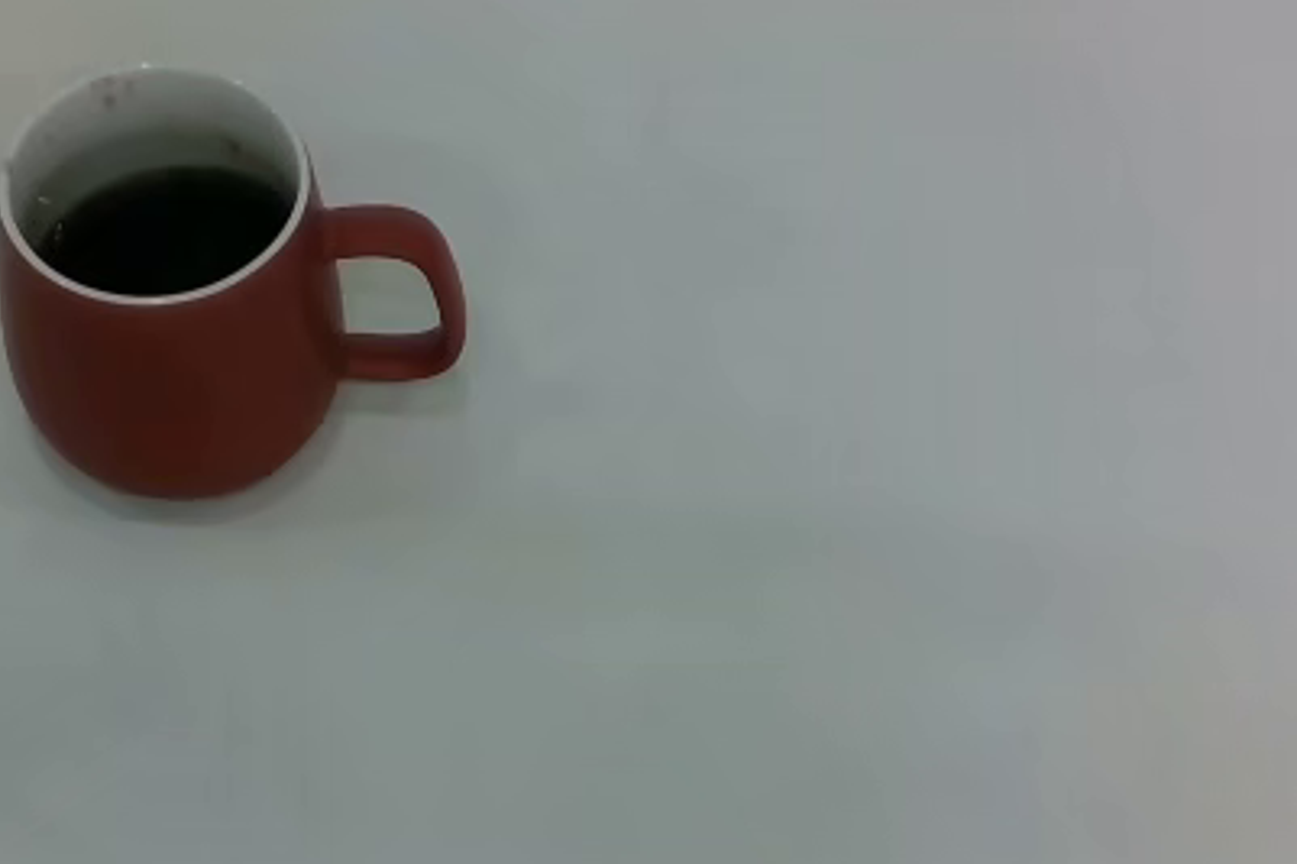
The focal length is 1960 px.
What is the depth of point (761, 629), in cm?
54.4
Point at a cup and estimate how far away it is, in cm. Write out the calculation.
Pixel: (169, 396)
Endpoints: (91, 80), (305, 442)
Apparent size = √((305 - 91)² + (442 - 80)²) = 421 px
Physical size ≈ 11.1 cm
Distance from the camera = focal length · physical size / apparent size = 1960 · 11.1 / 421 = 51.7 cm
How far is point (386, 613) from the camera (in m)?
0.543
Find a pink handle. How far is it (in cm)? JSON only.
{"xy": [363, 228], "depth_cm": 52.2}
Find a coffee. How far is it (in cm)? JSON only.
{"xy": [176, 228], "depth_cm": 54.0}
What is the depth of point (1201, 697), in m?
0.538
